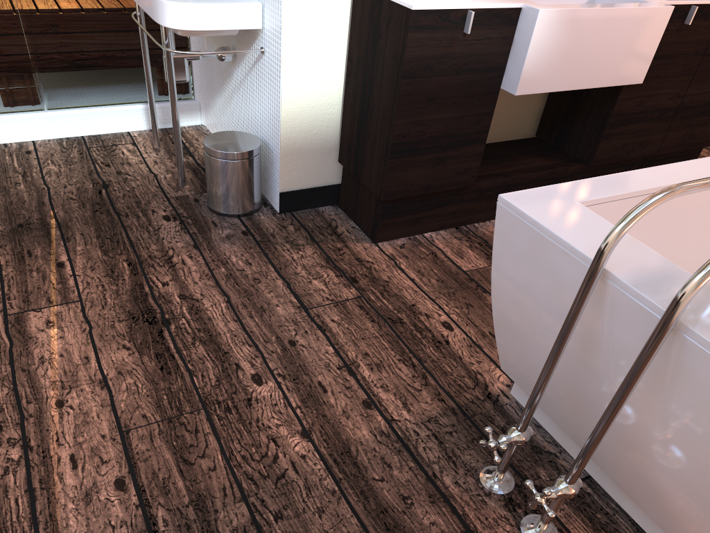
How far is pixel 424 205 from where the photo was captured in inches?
92.9

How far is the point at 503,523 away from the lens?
1.44 meters

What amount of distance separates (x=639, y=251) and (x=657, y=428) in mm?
330

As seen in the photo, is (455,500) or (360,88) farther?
(360,88)

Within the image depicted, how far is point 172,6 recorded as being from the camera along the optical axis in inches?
79.7

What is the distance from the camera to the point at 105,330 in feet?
6.03

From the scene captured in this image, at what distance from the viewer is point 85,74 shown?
281 centimetres

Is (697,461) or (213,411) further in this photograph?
(213,411)

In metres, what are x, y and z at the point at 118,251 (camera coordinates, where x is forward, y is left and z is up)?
(2.17, 0.84, 0.14)

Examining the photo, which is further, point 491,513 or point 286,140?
point 286,140

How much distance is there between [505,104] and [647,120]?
60 centimetres

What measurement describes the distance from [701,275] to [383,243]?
1.54 metres

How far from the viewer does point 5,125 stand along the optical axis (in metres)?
2.76

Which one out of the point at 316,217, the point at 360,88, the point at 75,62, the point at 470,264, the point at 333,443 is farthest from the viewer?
the point at 75,62

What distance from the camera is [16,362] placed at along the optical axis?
1700 millimetres

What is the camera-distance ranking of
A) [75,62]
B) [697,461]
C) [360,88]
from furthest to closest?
[75,62]
[360,88]
[697,461]

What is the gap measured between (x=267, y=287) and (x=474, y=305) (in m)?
0.71

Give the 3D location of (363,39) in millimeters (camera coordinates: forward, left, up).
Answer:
(2075, -29, 850)

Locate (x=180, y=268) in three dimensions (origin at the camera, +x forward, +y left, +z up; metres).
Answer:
(2.13, 0.60, 0.08)

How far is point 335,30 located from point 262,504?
5.16ft

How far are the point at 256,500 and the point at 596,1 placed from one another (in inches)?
86.7

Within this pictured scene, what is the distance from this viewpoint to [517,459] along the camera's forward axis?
1589 millimetres

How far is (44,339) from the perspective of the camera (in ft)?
5.84
